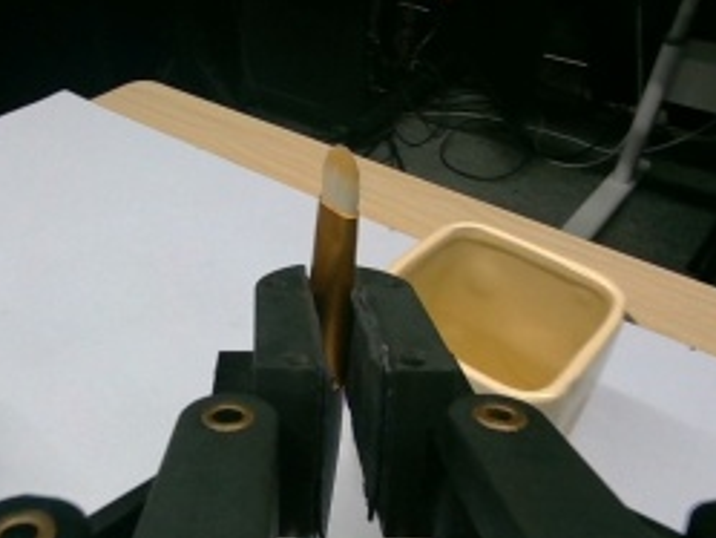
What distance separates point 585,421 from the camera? It's roughly 33.9 centimetres from the lens.
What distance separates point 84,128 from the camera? It's roughly 55.9 centimetres from the lens.
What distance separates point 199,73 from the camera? It's roughly 159.6 centimetres from the lens.
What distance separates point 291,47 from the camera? It's roughly 161.4 centimetres from the lens.
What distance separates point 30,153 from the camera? It's roughly 51.9 centimetres from the lens.
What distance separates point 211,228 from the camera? It's roughly 45.3 centimetres from the lens.
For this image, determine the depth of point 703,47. Point 703,47 sits about 144.7 centimetres away.
